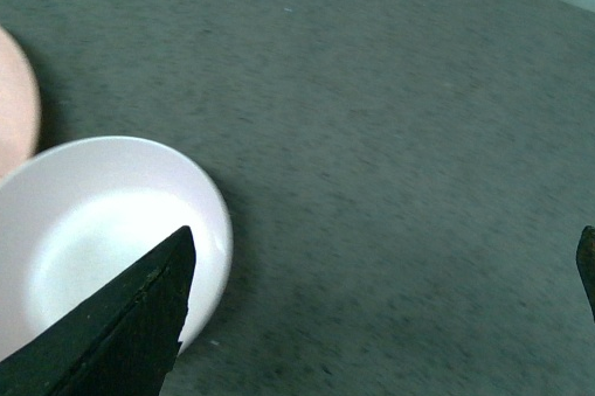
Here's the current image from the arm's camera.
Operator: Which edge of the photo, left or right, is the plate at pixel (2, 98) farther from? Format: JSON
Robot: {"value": "right"}
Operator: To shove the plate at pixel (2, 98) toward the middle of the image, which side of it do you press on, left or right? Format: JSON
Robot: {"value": "left"}
